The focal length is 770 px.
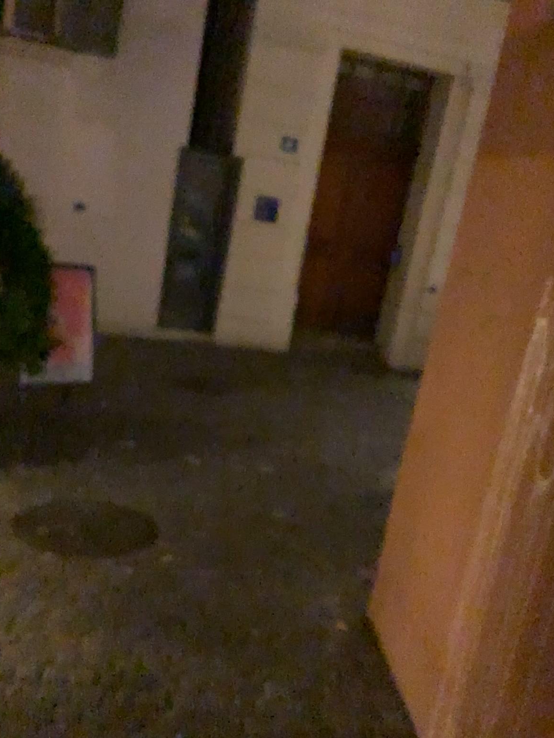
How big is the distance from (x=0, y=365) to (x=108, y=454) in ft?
3.15

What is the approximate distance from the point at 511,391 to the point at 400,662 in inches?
49.3

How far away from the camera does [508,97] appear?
278 cm

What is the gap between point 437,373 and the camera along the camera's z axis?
306 cm

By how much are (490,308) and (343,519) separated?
91.5 inches

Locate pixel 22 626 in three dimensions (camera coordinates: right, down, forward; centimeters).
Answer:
(-99, 100, 300)

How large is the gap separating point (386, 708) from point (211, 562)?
1.24 m

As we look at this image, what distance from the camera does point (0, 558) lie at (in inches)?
137

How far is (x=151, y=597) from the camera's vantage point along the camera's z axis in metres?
3.39

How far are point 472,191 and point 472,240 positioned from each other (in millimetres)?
199

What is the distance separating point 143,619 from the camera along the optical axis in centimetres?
321

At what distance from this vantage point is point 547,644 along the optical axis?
197cm

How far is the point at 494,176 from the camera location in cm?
280

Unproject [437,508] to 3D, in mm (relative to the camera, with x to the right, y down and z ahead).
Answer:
(594, 520, 2875)

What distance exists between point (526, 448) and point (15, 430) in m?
3.48

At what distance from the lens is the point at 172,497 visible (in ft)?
15.0

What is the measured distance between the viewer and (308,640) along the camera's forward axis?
3.26m

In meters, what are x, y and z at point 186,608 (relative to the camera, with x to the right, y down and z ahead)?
(-0.39, 1.04, 3.35)
